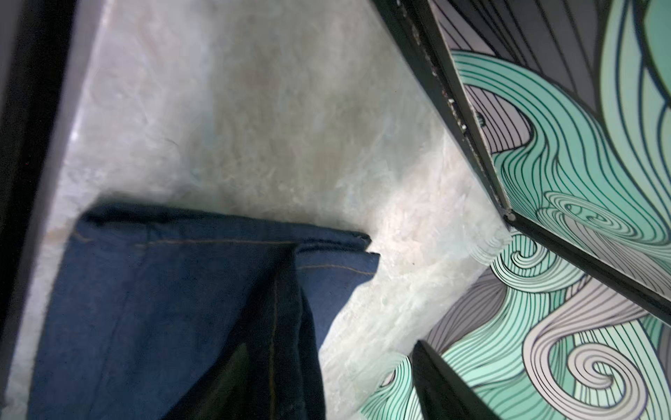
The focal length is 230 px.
Who's closer to the camera, point (582, 252) or point (434, 136)? point (434, 136)
I'd like the distance from the camera to point (222, 116). Measure in centimeters. Leave out the unit. 8.6
Depth of point (297, 141) from the viewer, in centimeters? Leave out the unit. 10.8
Tell me the distance from the viewpoint to point (497, 329). Measure in centimeters. Leave out the unit. 56.6
What's the distance to point (527, 266) from the camera position, in centimeters? Leave out the unit. 55.4
How far is point (222, 116) away from point (573, 281), in centimeters? Leave out the unit. 72.0
